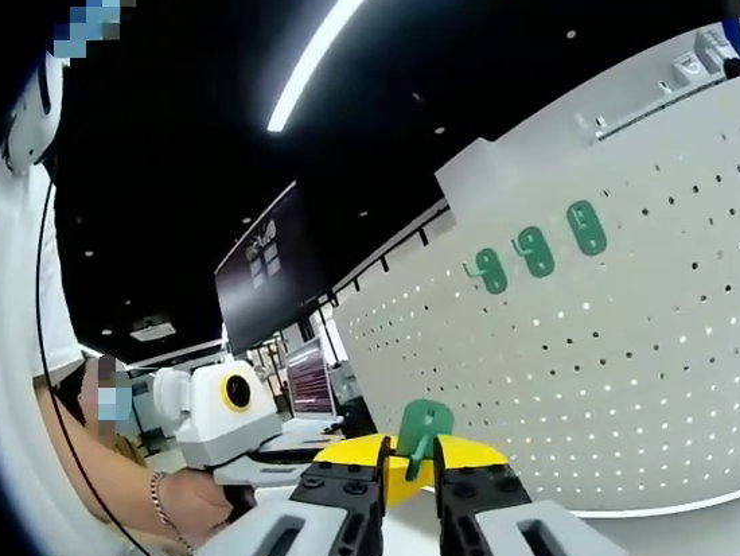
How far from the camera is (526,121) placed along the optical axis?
85.74 inches

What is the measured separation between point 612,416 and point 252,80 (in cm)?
239.5

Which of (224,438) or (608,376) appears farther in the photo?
(608,376)

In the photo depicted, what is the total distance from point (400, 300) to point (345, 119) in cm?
248.4

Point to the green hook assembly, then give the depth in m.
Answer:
[424,431], 0.109 m

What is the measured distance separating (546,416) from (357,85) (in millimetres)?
2525

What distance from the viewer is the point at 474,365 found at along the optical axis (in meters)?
0.288

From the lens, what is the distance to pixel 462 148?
286.9 centimetres

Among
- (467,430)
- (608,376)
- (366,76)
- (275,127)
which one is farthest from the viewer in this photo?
(366,76)

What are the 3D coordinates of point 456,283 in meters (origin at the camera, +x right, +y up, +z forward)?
(0.092, -0.005, 0.293)

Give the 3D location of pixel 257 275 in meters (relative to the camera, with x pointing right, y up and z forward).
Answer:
(-0.360, 0.014, 0.864)

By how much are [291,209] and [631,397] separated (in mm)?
806

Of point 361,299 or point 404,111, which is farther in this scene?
point 404,111

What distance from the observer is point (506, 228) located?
9.28 inches

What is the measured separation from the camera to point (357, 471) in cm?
7.0

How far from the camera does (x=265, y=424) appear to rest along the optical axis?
16.9 centimetres

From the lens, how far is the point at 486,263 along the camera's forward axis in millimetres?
259

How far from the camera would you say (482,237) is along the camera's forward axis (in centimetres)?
25.8
